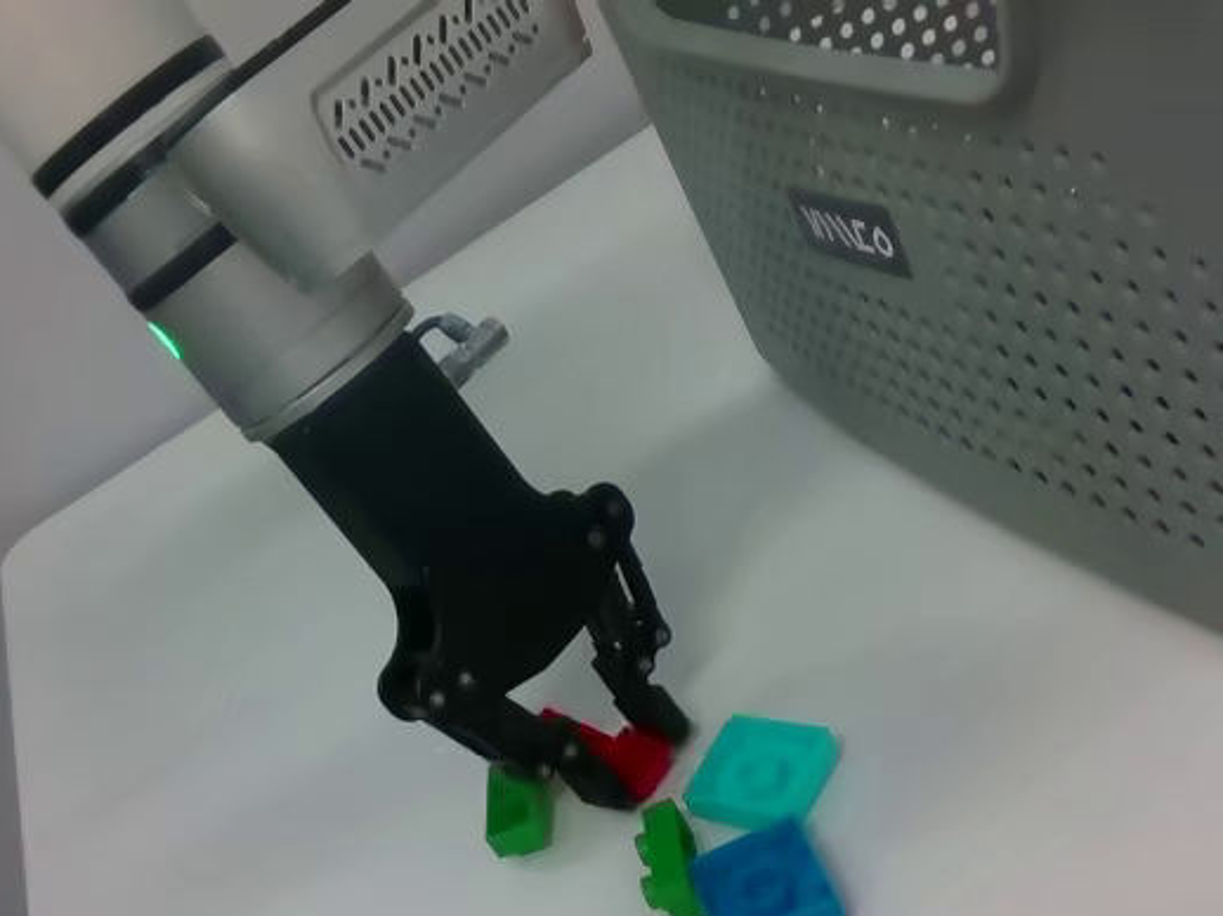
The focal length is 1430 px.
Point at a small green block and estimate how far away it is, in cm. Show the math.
Position in the image: (518, 827)
Endpoints: (487, 812), (551, 812)
Apparent size = 551 - 487 = 64 px
Physical size: about 2.0 cm
Distance = focal length * physical size / apparent size = 1430 * 2.0 / 64 = 44.7 cm
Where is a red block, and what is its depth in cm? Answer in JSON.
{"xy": [638, 756], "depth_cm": 42.3}
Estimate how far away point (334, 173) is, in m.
0.30
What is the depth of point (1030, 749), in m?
0.37
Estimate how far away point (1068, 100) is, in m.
0.28
